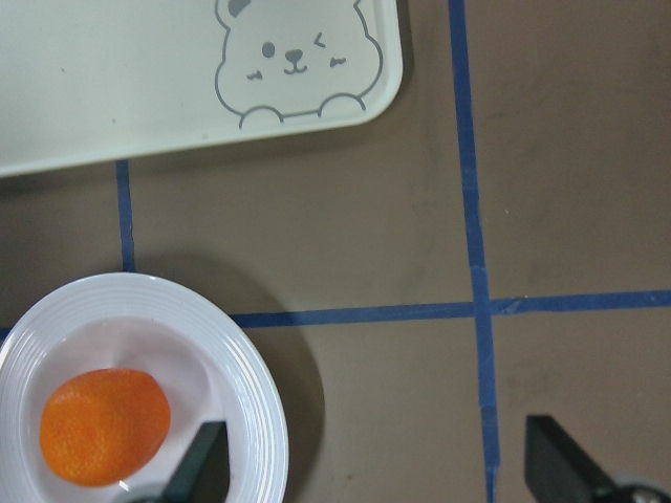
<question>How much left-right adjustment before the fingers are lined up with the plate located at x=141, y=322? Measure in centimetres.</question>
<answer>14.6 centimetres left</answer>
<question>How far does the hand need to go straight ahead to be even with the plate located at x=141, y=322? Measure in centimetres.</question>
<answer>around 17.0 centimetres</answer>
